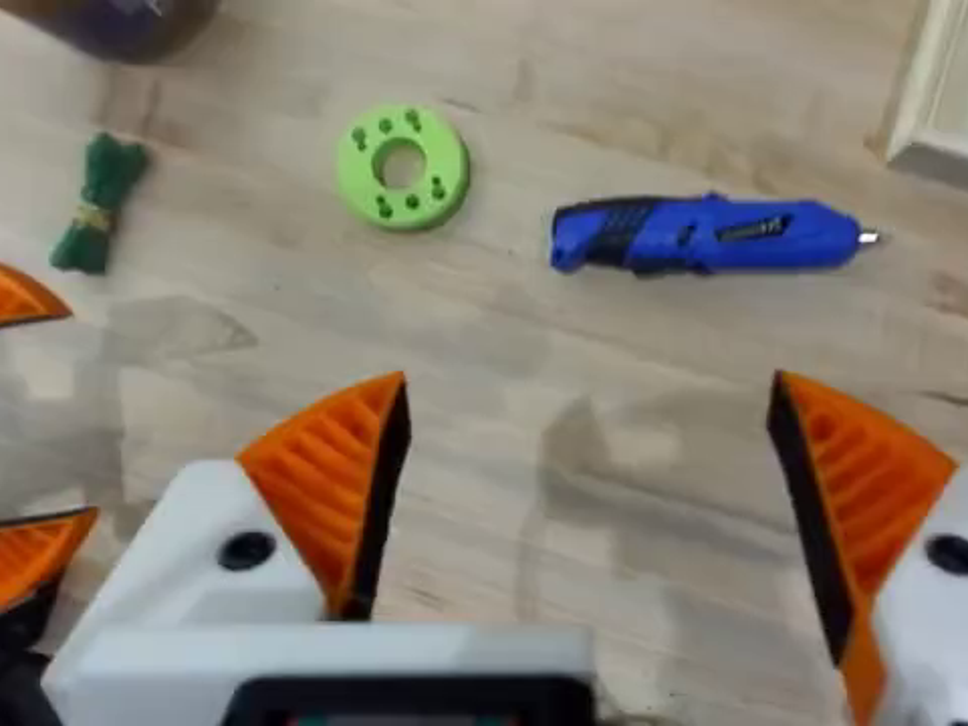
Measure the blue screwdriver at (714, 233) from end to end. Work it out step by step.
Physical span ≈ 20.1 cm
Opposite edges: (551, 237), (861, 230)
Span in the image = √((861 - 551)² + (237 - 230)²) = 310 px
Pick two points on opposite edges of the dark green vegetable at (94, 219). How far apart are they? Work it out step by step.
Physical span ≈ 9.5 cm
Opposite edges: (78, 270), (121, 140)
Span in the image = √((121 - 78)² + (270 - 140)²) = 137 px
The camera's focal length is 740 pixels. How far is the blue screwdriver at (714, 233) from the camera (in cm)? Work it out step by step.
Distance from the camera = focal length · physical span / span in the image = 740 · 20.1 / 310 = 48.0 cm
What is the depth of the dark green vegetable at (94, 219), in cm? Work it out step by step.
Distance from the camera = focal length · physical span / span in the image = 740 · 9.5 / 137 = 51.3 cm
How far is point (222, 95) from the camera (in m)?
0.532
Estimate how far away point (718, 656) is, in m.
0.495
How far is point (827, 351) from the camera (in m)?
0.511
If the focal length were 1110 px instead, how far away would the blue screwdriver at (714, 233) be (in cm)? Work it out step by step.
Distance from the camera = focal length · physical span / span in the image = 1110 · 20.1 / 310 = 72.0 cm
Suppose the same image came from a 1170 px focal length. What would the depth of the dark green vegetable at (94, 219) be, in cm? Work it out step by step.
Distance from the camera = focal length · physical span / span in the image = 1170 · 9.5 / 137 = 81.1 cm
